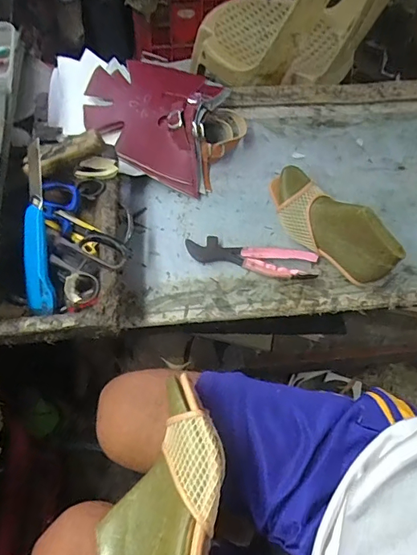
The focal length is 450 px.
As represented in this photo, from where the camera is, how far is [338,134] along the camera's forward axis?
33.65 inches

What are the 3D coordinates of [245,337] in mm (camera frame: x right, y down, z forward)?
(77, 125, 945)

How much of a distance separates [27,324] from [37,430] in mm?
286

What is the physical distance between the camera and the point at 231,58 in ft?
3.41

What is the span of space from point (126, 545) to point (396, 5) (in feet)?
6.68

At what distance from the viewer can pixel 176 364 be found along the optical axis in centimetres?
91.0

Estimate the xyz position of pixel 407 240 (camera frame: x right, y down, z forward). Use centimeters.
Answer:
(32.5, -6.1, 73.9)

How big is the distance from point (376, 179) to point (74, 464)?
864mm

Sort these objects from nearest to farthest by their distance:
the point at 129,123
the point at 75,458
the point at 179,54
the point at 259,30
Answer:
the point at 129,123
the point at 75,458
the point at 259,30
the point at 179,54

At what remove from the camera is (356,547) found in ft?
1.27

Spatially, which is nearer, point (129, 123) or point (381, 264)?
point (381, 264)

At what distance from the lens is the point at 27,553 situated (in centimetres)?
73.1

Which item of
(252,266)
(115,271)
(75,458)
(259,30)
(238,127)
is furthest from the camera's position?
(259,30)

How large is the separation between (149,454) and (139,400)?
0.189 ft

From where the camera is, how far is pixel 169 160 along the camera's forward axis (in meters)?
0.74

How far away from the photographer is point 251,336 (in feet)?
3.11

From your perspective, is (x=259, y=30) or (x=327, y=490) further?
(x=259, y=30)

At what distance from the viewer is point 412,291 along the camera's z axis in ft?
2.24

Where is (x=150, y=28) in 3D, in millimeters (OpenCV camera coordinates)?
(-193, -828, 1489)

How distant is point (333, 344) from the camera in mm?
966

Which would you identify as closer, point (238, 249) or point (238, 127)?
point (238, 249)

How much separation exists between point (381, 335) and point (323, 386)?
0.662 ft

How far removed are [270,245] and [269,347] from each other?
0.32m
